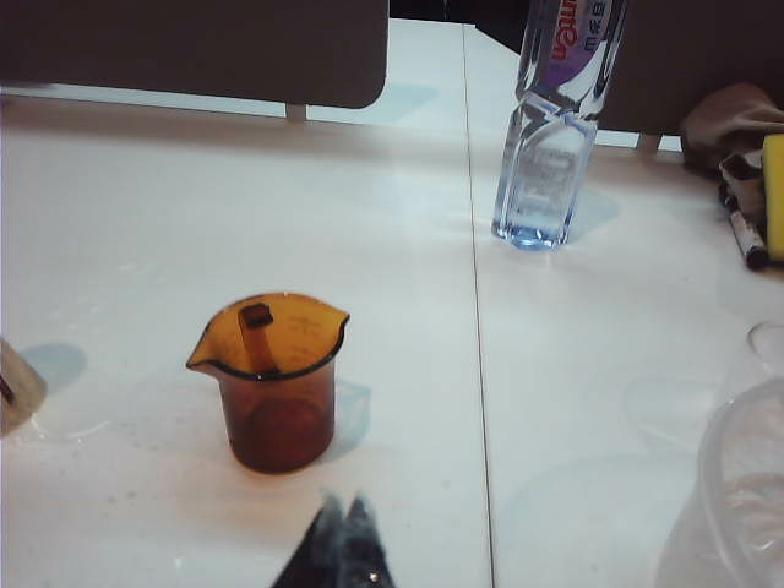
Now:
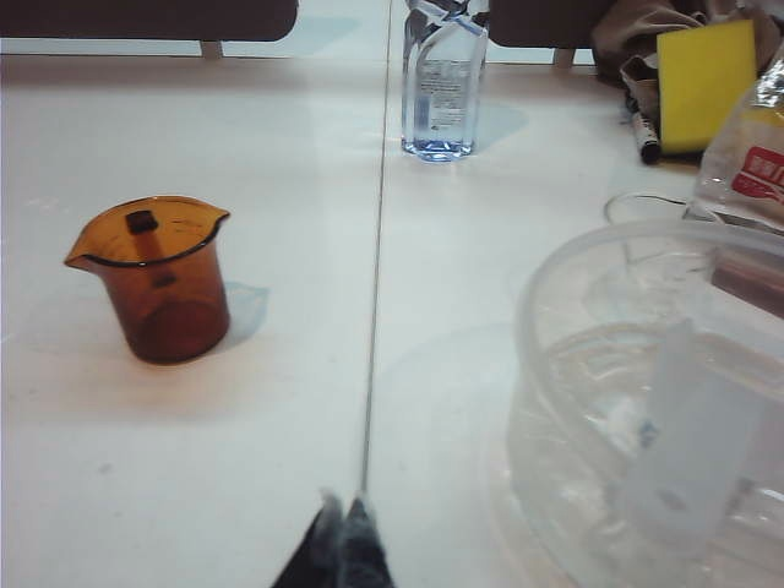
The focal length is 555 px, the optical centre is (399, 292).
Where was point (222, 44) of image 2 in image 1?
[307, 108]
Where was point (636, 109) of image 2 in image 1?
[734, 207]
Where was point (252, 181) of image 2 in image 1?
[344, 260]
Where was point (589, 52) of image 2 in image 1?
[677, 139]
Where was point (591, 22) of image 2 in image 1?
[683, 112]
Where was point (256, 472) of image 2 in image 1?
out of view
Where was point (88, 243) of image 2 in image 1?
[209, 342]
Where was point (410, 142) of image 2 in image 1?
[503, 227]
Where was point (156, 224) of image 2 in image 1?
[271, 319]
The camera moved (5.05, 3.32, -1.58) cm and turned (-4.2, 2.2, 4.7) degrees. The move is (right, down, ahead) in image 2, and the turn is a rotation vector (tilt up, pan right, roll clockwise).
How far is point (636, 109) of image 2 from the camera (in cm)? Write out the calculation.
Match in image 1: (734, 207)
Lens distortion: small
With the camera's turn undone = (734, 207) rotated by (4.2, -2.2, -4.7) degrees = (701, 141)
Disparity in x = 701 - 636 = 65 px
Pixels from centre = 701 - 399 = 302 px
Depth = (focal length * move right - pixels from centre * move ahead) / disparity = (555 * 5.05 - 302 * (-1.58)) / 65 = (2802.75 - (-477.16)) / 65 = 3279.91 / 65 = 50.5 cm
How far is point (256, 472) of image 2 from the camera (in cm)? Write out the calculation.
Match in image 1: out of view, so can't triangulate
Depth: about 22.6 cm
